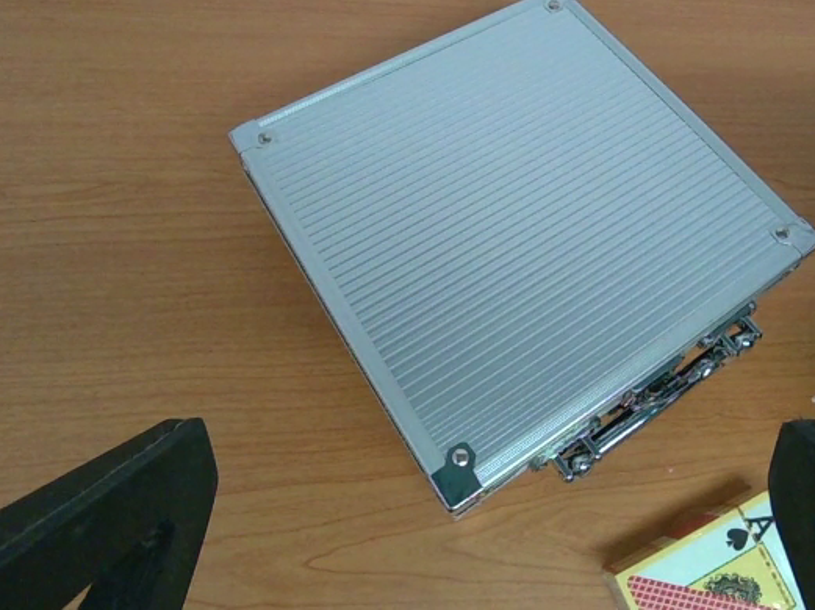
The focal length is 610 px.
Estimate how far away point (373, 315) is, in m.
0.250
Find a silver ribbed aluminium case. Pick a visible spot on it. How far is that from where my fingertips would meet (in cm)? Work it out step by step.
Where the fingertips would meet: at (493, 457), depth: about 9.5 cm
Silver ribbed aluminium case: at (520, 230), depth: about 27.1 cm
Forward = object depth - fingertip depth = 27.1 - 9.5 = 17.6 cm
Right of the fingertips: about 1.3 cm
Down from the fingertips: about -3.7 cm
Distance = sqrt(forward^2 + right^2 + down^2) = sqrt(17.6^2 + 1.3^2 + (-3.7)^2) = 18.0 cm
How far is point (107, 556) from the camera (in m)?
0.071
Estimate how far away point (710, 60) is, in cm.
42.4
